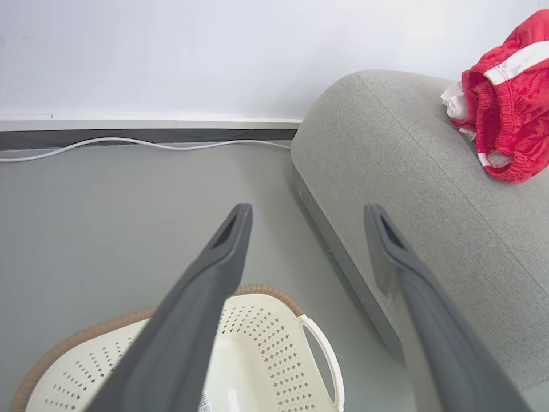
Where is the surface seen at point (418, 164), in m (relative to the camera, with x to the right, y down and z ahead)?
(0.184, -0.053, 0.341)

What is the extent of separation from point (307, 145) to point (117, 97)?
31.8 cm

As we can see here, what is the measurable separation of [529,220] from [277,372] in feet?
1.19

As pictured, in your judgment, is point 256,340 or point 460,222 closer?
point 460,222

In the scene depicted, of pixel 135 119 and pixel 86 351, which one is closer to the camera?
pixel 86 351

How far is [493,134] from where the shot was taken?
0.34m

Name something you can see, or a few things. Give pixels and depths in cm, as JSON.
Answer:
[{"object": "red clothing", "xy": [527, 97], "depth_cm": 29.3}]

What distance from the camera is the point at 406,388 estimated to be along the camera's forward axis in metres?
0.45

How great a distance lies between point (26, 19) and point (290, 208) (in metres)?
0.47

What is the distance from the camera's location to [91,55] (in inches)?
15.39

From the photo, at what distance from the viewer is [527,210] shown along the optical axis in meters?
0.30

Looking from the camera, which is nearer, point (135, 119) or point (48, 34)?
point (48, 34)

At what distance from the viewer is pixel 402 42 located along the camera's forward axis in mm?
586

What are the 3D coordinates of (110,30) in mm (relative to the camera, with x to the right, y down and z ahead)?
(-219, -233, 373)

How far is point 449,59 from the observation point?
688mm

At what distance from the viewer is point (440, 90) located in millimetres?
428

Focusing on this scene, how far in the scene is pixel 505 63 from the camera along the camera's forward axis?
0.30 meters

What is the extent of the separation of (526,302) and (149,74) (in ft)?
1.91
